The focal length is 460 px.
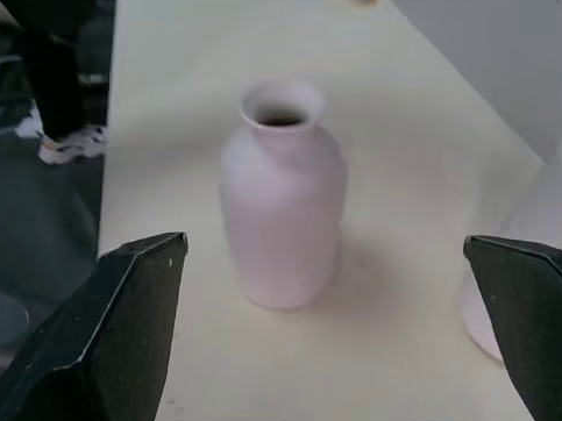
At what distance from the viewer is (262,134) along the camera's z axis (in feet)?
0.755

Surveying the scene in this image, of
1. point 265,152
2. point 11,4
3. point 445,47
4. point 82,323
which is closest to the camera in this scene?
point 82,323

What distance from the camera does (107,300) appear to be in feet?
0.219

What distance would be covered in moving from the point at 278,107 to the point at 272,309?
13.3 cm

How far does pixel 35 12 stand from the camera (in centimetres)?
30.1

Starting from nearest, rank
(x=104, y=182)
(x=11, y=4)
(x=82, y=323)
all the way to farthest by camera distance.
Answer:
1. (x=82, y=323)
2. (x=11, y=4)
3. (x=104, y=182)

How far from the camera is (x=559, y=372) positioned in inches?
2.88

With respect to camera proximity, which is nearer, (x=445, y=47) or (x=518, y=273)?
(x=518, y=273)

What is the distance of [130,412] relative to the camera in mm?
69

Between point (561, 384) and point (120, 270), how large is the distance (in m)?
0.073

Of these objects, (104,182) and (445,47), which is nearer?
(104,182)

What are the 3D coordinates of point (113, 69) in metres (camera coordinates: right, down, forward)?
(-0.193, -0.163, 0.528)

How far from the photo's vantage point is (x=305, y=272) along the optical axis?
280 mm

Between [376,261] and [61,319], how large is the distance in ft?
0.956

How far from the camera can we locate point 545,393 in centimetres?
7.7

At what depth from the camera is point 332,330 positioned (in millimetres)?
297

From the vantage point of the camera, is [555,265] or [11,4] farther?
[11,4]

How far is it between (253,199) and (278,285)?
0.218 feet

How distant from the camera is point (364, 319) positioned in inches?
11.98

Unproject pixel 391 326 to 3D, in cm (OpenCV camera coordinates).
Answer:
(7.3, 7.6, 30.1)

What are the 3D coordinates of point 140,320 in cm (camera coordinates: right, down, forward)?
(-2.3, 1.8, 7.5)

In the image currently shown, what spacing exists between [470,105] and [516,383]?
456 millimetres

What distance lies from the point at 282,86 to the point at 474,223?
20.9cm
